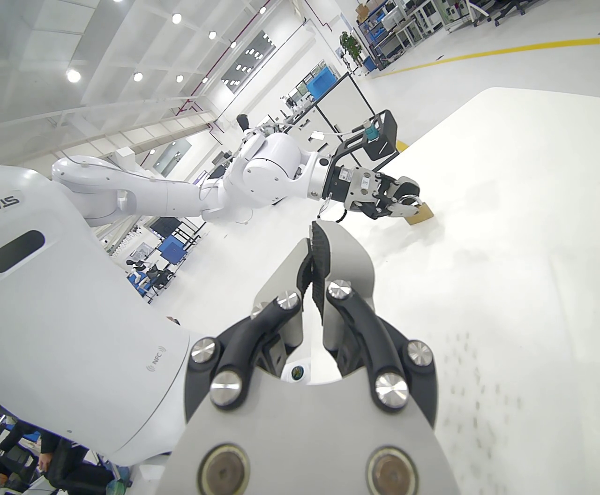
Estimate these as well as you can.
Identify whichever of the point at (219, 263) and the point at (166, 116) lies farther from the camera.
point at (166, 116)
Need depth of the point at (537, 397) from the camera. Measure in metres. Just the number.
0.16
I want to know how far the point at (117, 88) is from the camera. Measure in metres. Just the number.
3.71
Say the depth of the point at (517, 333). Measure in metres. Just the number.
0.20
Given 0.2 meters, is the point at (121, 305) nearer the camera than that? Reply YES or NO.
NO
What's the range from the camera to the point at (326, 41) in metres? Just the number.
5.37
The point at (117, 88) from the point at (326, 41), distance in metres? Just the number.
4.74
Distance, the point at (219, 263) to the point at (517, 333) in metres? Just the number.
4.35
